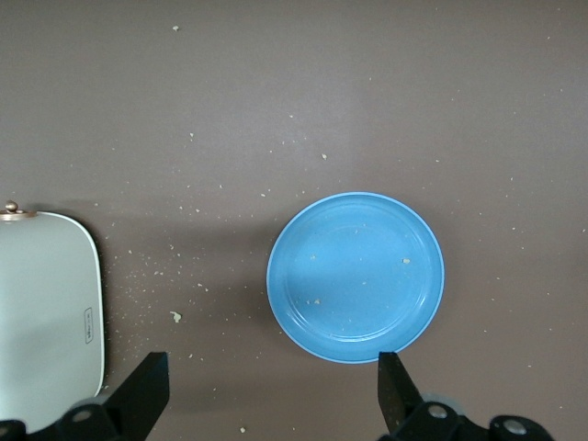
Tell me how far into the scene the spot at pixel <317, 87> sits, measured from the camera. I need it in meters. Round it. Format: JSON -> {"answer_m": 0.39}
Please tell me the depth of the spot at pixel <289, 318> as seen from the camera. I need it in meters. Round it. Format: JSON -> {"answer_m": 0.41}
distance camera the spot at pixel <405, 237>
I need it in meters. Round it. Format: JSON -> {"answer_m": 0.41}
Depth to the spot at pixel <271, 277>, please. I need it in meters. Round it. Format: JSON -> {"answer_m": 0.40}
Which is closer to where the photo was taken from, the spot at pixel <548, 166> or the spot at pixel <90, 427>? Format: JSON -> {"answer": "spot at pixel <90, 427>"}
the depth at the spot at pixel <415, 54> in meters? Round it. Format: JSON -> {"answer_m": 0.39}
